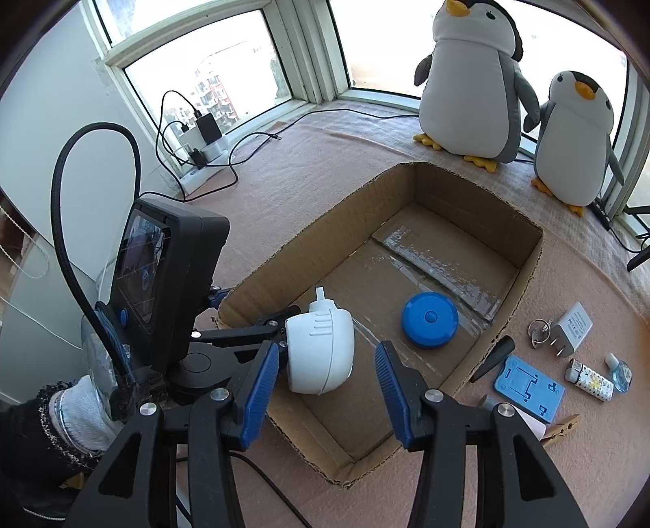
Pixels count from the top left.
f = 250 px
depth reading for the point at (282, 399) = 181 millimetres
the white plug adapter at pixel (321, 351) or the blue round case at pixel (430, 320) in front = The white plug adapter
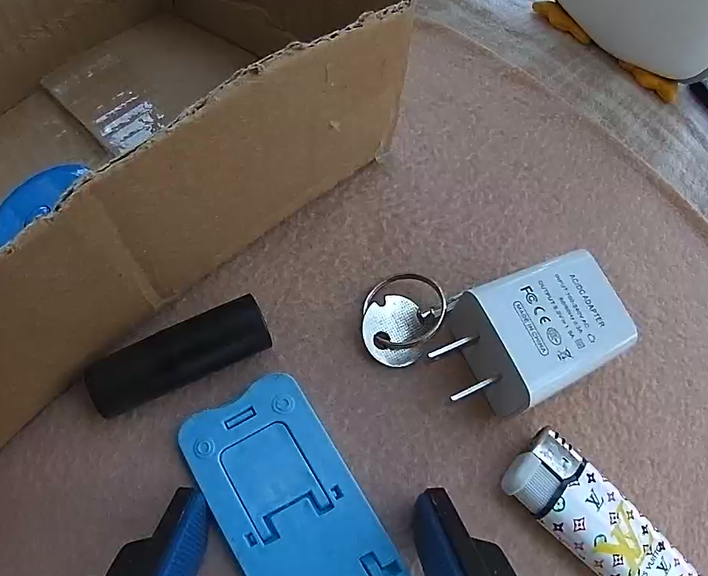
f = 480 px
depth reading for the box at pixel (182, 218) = 110 millimetres
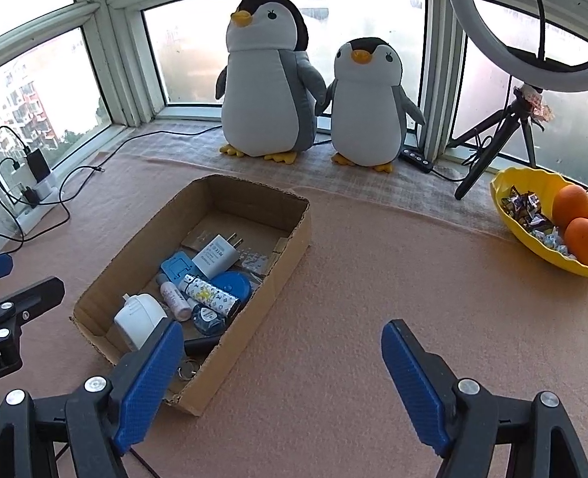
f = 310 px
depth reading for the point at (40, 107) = 482 millimetres
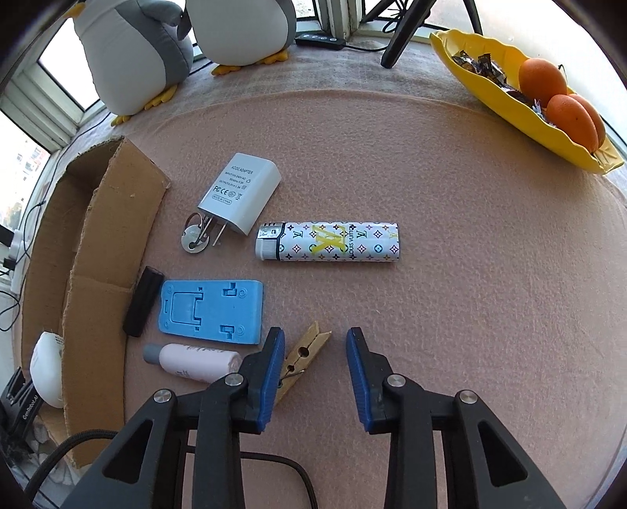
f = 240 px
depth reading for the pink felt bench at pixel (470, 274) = 126 millimetres
